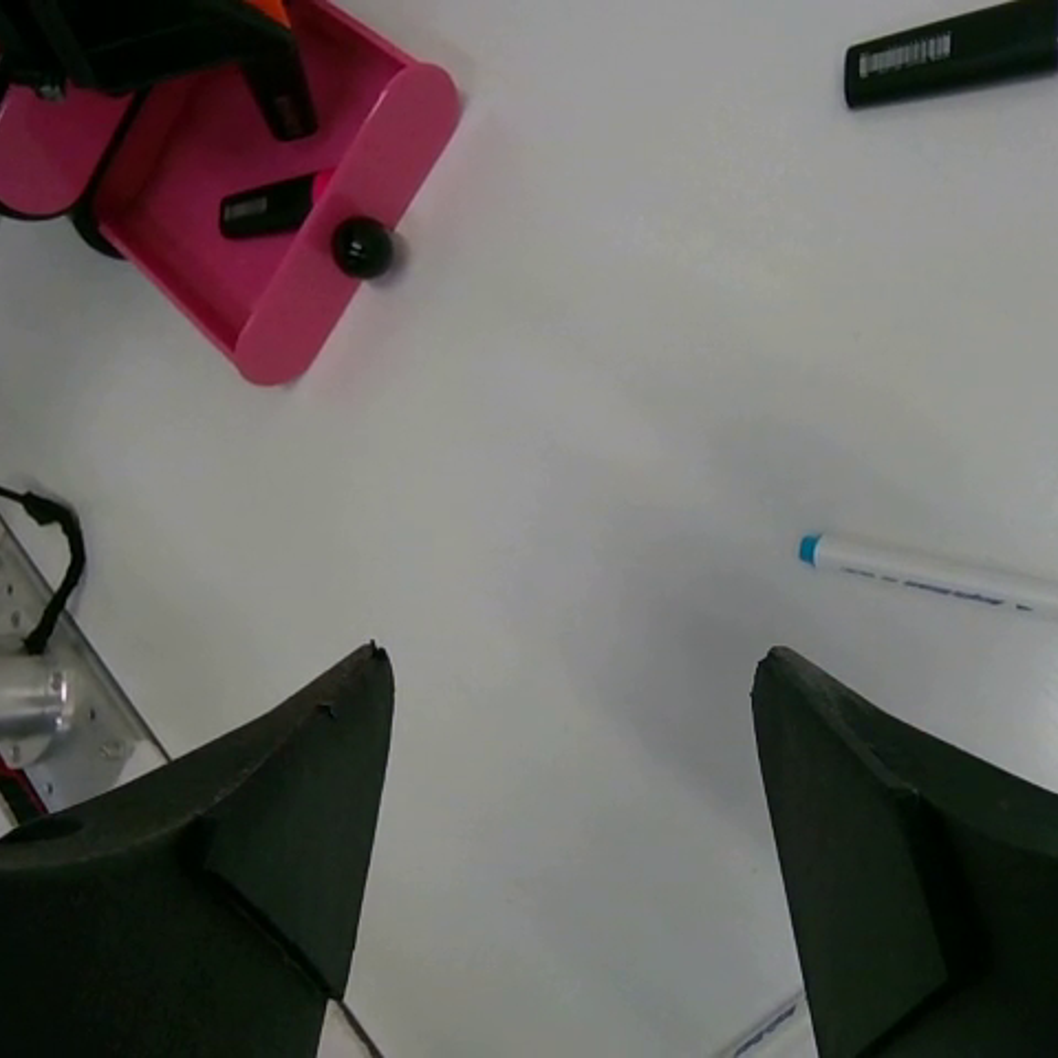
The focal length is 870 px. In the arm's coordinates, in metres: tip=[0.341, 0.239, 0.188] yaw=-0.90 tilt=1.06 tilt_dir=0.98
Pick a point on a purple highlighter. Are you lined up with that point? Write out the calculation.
Purple highlighter: pixel (1026, 38)
Where the gripper would land if lowered straight down: (832, 658)
Error right in the image ≈ 0.081 m
Error up in the image ≈ 0.213 m
Image right, in the arm's axes = (cos(yaw), sin(yaw)) = (cos(-0.90), sin(-0.90)) = (0.622, -0.783)
Image up, in the arm's axes = (-sin(yaw), cos(yaw)) = (0.783, 0.622)
Move = error right × image right + error up × image up = 0.081 × (0.622, -0.783) + 0.213 × (0.783, 0.622) = (0.217, 0.069) m
Goal = tip + move = (0.341, 0.239) + (0.217, 0.069) = (0.558, 0.308) m
Length of the move = √(0.217² + 0.069²) = 0.228 m
Lined up (within 0.02 m)? 0.228 ≥ 0.02, so no
